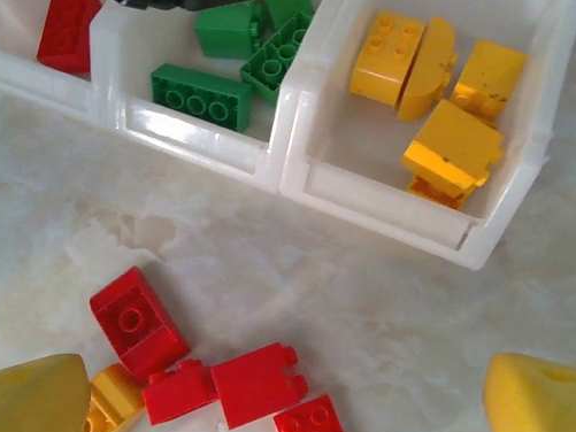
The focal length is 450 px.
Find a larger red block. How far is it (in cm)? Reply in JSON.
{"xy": [147, 341], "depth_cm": 25.1}
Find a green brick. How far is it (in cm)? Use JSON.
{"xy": [219, 100], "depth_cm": 28.4}
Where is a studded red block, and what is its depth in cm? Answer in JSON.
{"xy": [310, 431], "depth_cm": 23.0}
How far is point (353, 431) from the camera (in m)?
0.25
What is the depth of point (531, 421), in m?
0.08
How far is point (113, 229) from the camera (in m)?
0.30
